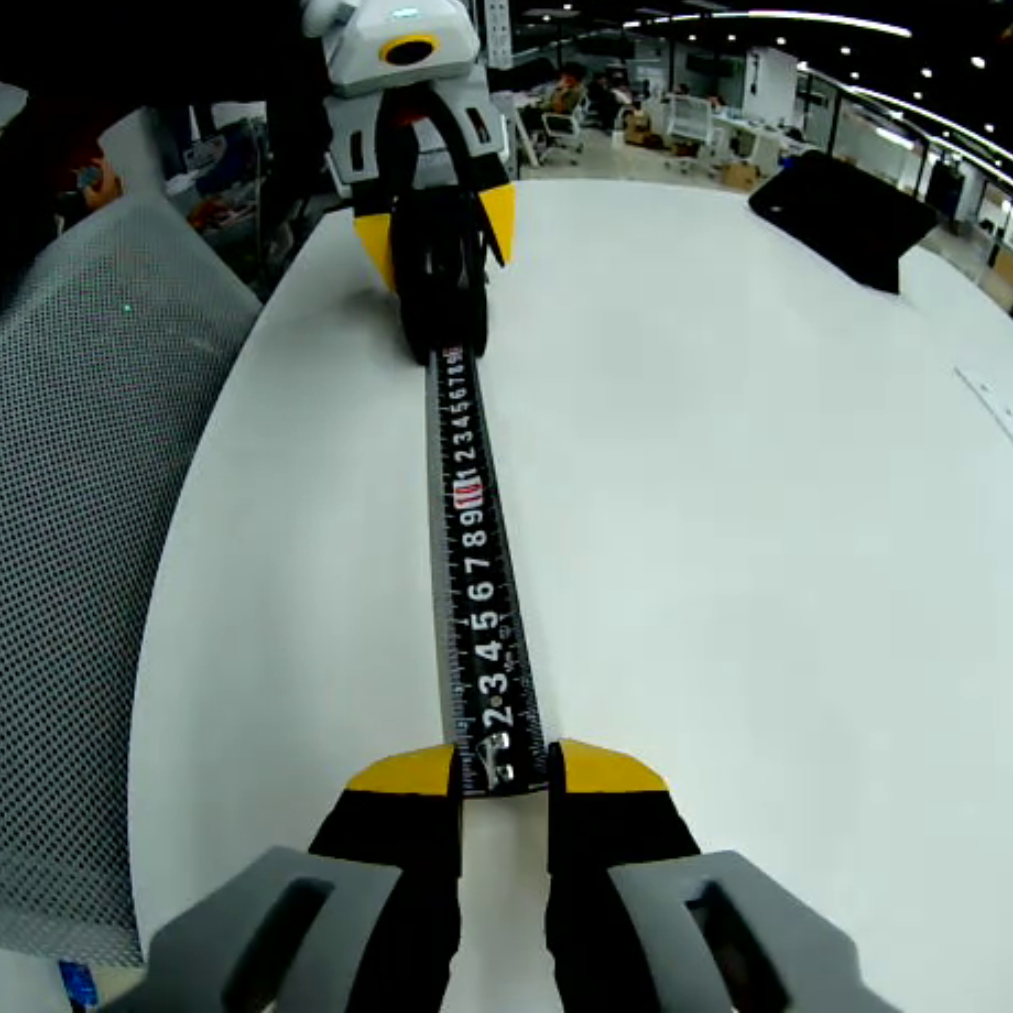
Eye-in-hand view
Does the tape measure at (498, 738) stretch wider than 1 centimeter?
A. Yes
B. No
A. Yes
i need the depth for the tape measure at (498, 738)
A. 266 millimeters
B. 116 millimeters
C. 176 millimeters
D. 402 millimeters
B. 116 millimeters
